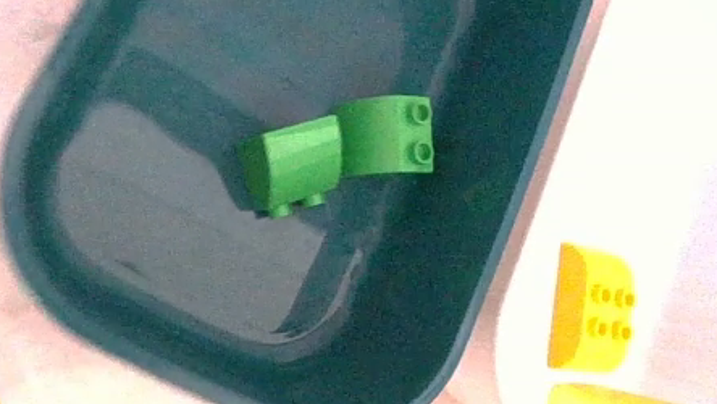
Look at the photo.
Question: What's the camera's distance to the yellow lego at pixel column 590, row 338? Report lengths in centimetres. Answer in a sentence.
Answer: The estimated depth of the yellow lego at pixel column 590, row 338 from the camera is 30.2 centimetres.

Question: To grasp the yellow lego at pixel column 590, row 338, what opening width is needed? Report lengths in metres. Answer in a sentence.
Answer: Side to side, the width of the yellow lego at pixel column 590, row 338 is about 0.035 metres.

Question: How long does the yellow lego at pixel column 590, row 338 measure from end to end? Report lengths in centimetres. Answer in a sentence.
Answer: The longest side of the yellow lego at pixel column 590, row 338 is approximately 5.7 centimetres.

